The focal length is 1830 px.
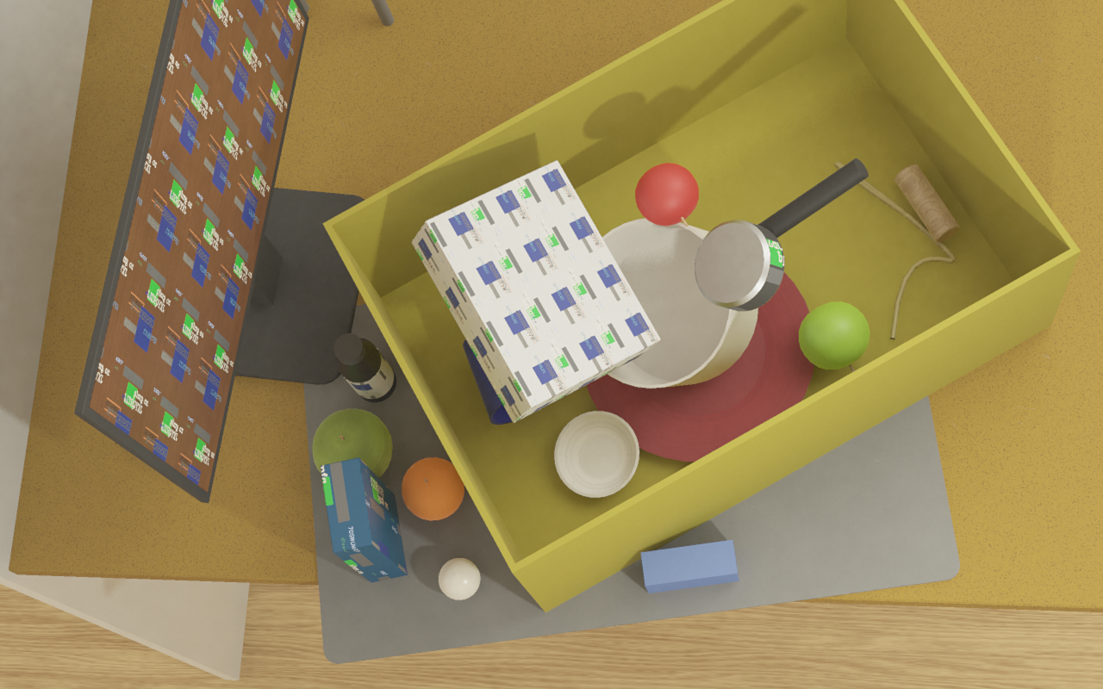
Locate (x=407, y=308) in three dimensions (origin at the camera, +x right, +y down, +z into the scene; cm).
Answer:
(-15.7, -3.9, 199.0)

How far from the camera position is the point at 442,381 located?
1.959 meters

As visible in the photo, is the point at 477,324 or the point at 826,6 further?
the point at 826,6

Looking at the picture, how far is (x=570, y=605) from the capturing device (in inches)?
73.62

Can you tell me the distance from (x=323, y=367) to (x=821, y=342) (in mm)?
536

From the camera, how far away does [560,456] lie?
6.233 ft

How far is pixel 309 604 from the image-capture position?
2.779 meters

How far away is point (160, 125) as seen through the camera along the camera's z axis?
5.321 ft

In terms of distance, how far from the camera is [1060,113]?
1.962 m

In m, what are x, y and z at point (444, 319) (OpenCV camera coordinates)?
(-0.116, -0.028, 1.980)

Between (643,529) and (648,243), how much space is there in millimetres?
323

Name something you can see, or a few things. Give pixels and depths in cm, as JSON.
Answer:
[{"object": "bowl", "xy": [596, 454], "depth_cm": 190.2}]

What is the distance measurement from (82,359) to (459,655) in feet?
2.988

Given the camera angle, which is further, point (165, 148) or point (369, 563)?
point (369, 563)

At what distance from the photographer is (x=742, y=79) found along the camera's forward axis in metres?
1.977

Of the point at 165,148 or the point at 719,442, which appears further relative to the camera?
the point at 719,442

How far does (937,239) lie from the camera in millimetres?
1911

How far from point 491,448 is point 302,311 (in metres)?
0.264
